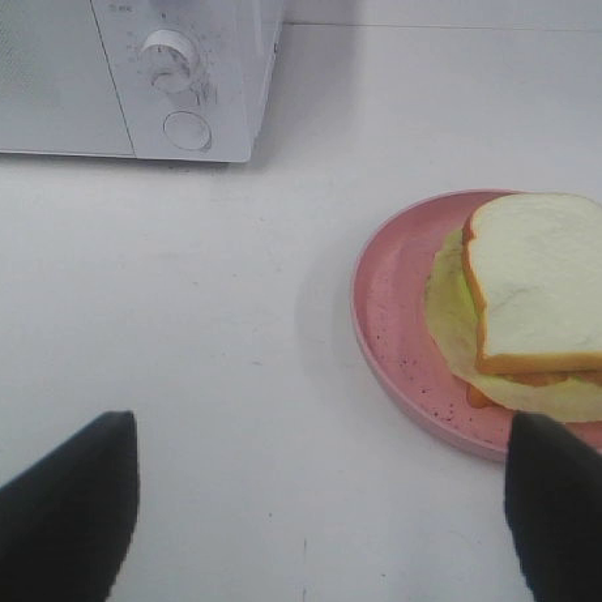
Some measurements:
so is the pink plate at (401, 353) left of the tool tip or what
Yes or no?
No.

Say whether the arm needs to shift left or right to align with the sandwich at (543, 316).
Right.

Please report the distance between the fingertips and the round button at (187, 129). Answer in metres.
0.420 metres.

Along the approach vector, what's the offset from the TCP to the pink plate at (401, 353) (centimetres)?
27.5 centimetres.

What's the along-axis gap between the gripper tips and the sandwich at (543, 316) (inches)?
9.5 inches.

